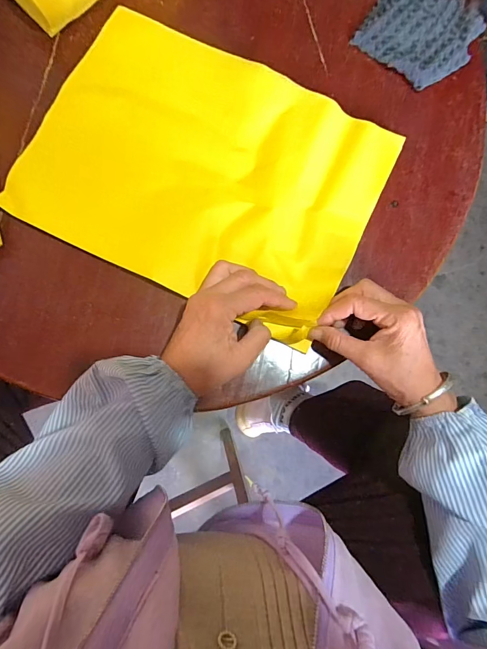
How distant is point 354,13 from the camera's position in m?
0.431

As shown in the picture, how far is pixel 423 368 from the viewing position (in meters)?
0.331

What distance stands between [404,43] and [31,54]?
0.430m

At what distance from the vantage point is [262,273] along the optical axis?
1.249 feet

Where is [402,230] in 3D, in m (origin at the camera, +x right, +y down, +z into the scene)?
(0.181, -0.107, 0.412)

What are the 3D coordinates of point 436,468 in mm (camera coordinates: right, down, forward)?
(168, 126, 317)

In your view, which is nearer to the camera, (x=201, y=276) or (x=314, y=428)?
(x=201, y=276)

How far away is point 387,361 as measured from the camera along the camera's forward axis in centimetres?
33.2

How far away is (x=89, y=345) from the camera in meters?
0.375

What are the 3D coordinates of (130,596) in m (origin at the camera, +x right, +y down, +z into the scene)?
(-0.061, 0.146, 0.196)

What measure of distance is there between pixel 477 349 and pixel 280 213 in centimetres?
83.2

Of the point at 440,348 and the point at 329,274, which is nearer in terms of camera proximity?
the point at 329,274

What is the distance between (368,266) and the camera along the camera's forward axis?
1.333 ft

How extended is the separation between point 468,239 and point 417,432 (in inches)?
35.45

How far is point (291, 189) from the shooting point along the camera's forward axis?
38.5cm

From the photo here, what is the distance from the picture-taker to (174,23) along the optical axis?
425mm

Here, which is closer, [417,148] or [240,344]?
[240,344]

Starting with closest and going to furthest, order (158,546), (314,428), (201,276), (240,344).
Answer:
(158,546)
(240,344)
(201,276)
(314,428)

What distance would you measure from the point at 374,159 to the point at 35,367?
0.423 meters

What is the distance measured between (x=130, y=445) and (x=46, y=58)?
1.427 ft

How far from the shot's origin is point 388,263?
15.98 inches

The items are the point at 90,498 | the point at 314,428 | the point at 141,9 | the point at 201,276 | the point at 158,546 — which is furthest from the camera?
the point at 314,428

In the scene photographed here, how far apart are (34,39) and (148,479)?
0.810 metres
